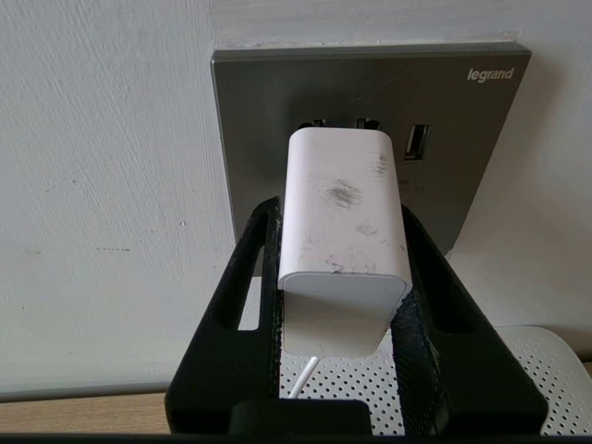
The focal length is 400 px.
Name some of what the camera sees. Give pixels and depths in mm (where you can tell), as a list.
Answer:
- thin white cord [302,375]
- adapter [340,209]: 91 mm
- wall socket [271,92]: 111 mm

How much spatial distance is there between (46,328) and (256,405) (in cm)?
18.4

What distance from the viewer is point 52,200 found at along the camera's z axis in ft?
0.477

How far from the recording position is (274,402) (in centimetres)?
6.2

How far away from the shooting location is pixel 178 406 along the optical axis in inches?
2.54

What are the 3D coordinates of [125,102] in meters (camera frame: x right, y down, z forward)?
(-0.052, -0.037, 0.123)

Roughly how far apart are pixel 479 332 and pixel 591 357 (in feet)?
0.827

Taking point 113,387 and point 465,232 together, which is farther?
point 113,387

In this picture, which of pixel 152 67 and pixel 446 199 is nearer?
pixel 152 67

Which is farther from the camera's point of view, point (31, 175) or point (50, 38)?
point (31, 175)

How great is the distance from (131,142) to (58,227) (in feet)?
0.171

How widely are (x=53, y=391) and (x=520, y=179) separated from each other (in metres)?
0.278

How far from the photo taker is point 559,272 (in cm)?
20.2

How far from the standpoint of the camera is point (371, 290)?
0.283ft

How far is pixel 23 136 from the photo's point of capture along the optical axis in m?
0.128

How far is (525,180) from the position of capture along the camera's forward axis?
156 mm

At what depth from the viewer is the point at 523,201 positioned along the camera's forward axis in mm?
163

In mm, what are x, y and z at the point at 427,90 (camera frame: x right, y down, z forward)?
(37, -37, 114)
